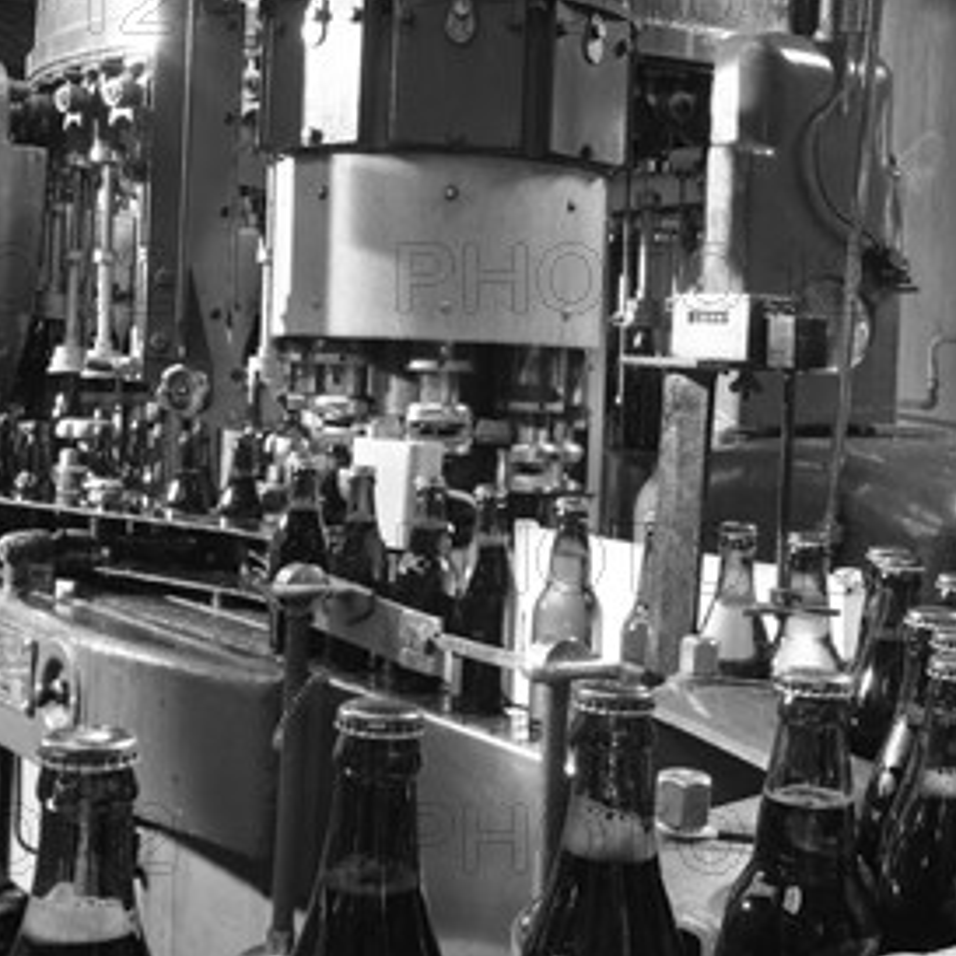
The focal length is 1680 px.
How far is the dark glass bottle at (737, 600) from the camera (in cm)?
179.2
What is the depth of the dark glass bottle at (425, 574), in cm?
214.3
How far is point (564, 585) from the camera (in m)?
1.875
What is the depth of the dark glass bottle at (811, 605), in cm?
157.7
